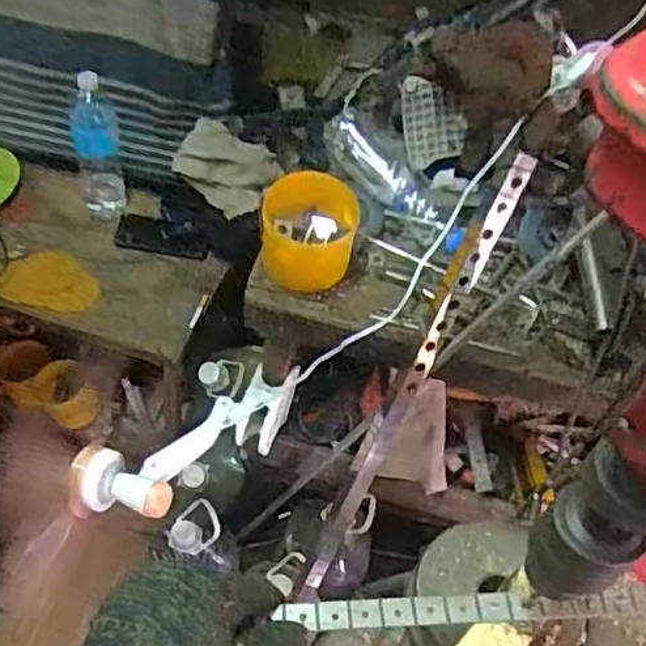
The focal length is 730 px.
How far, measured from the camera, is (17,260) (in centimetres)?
127.0

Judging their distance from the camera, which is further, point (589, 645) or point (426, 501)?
point (426, 501)

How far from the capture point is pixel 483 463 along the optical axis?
113.0 centimetres

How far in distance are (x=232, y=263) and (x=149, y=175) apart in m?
0.218

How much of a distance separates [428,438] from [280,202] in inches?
16.36

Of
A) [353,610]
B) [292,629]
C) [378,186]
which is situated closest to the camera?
[353,610]

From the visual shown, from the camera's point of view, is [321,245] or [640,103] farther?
[321,245]

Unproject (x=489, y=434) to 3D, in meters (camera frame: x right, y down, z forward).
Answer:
(0.252, 0.175, 1.131)

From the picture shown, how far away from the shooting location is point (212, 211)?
1.366 meters

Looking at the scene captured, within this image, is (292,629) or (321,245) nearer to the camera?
(321,245)

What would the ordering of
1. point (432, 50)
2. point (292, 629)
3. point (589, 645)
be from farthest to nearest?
point (292, 629), point (432, 50), point (589, 645)

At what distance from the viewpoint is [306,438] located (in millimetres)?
1165

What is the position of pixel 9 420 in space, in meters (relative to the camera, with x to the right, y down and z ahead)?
(-0.605, 0.187, 1.367)

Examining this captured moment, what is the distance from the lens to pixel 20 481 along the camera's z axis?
1.343 metres

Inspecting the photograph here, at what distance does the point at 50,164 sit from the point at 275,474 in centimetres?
68.6

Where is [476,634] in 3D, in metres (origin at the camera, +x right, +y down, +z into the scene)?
(0.105, 0.211, 0.474)

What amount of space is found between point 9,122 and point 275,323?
718 mm

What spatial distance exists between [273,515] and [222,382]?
0.252 m

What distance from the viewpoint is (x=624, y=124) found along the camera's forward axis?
8.45 inches

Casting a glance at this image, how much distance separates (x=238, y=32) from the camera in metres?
1.374

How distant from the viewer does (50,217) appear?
53.89 inches

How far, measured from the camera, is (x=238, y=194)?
1342mm

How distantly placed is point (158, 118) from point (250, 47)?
20.0 cm
